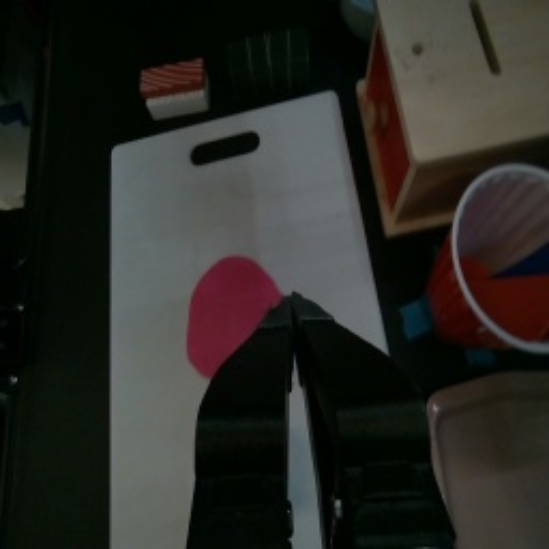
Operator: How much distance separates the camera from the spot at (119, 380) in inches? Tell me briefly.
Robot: That's 13 inches.
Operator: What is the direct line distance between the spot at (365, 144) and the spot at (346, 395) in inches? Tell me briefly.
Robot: About 13 inches, straight-line.
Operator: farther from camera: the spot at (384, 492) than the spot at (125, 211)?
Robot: nope
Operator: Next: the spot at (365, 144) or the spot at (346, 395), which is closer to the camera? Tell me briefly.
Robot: Going with the spot at (346, 395).
